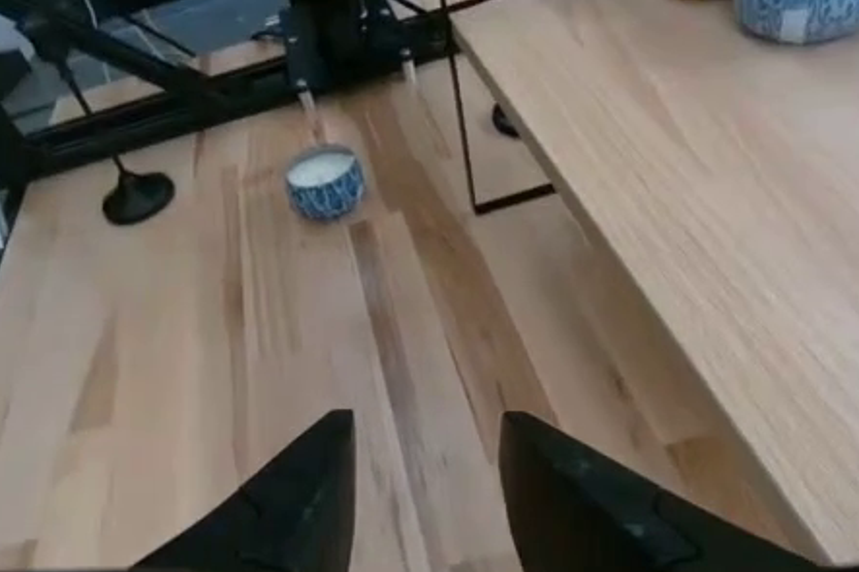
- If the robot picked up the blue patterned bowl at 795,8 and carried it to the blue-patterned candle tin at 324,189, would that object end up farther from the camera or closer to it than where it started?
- farther
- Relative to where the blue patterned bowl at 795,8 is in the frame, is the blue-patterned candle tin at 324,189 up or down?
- down
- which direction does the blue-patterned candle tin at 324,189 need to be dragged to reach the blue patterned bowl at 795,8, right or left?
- right
